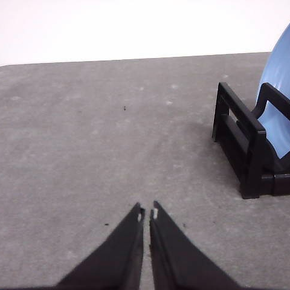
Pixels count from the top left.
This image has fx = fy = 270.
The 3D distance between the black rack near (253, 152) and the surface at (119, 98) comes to thirty centimetres.
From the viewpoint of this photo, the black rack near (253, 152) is twenty-five centimetres away.
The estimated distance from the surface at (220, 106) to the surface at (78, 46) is forty-seven centimetres.
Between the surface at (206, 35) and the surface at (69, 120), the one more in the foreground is the surface at (69, 120).
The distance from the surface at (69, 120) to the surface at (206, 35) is forty-two centimetres.
